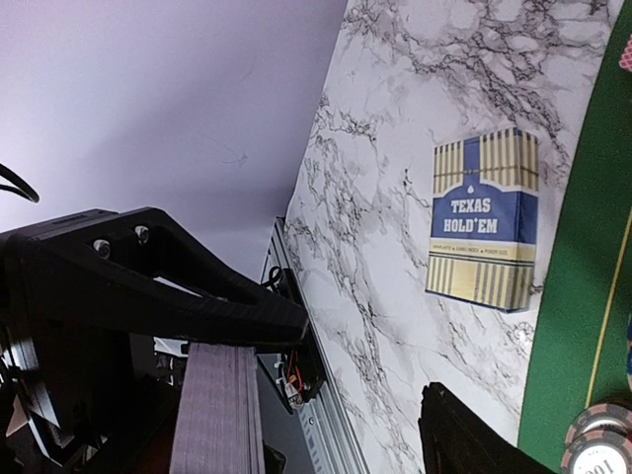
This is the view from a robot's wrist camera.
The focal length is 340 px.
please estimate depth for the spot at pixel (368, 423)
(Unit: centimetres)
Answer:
26.8 centimetres
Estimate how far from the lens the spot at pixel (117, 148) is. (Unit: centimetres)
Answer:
46.0 centimetres
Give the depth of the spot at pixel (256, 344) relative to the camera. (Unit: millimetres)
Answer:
86 millimetres
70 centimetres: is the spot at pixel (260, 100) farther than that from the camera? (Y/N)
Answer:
N
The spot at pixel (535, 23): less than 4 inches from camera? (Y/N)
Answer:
N
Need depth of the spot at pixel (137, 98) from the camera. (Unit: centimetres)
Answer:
42.5 centimetres
